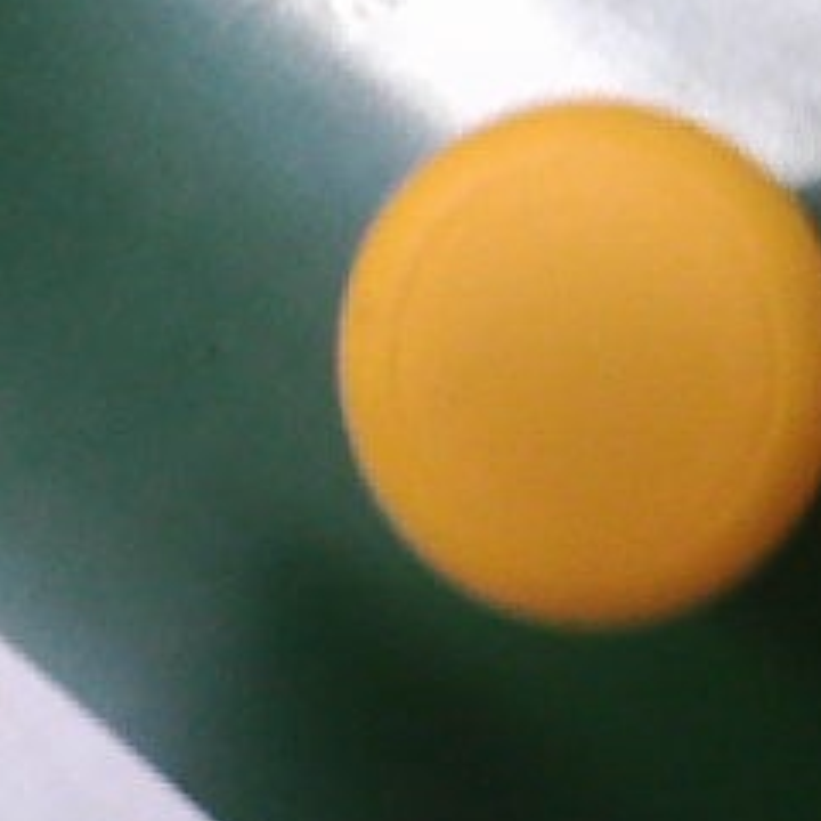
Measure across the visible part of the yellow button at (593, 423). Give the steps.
Physical size ≈ 3.7 cm
Endpoints: (593, 104), (593, 624)
Size in pixels = 624 - 104 = 520 px
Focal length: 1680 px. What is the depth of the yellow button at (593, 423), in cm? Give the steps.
Distance from the camera = focal length · physical size / size in pixels = 1680 · 3.7 / 520 = 12.0 cm
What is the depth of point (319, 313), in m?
0.202
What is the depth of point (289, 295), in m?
0.203
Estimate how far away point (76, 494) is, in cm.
20.8
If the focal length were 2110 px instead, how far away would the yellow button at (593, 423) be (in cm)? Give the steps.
Distance from the camera = focal length · physical size / size in pixels = 2110 · 3.7 / 520 = 15.0 cm
